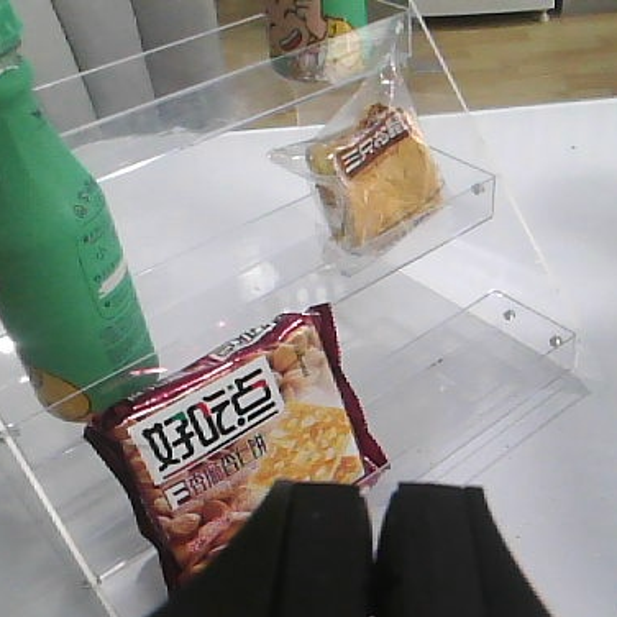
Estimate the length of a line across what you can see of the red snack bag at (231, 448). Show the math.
Real size ≈ 13.3 cm
Opposite edges: (133, 503), (346, 384)
Size in pixels = √((346 − 133)² + (503 − 384)²) = 244 px
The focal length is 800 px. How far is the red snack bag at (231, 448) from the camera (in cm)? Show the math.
Distance from the camera = focal length × real size / size in pixels = 800 × 13.3 / 244 = 43.6 cm
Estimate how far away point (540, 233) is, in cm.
71.8
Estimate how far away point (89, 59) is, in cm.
151.0
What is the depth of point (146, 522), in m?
0.414
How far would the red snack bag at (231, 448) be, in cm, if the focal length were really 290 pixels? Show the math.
Distance from the camera = focal length × real size / size in pixels = 290 × 13.3 / 244 = 15.8 cm
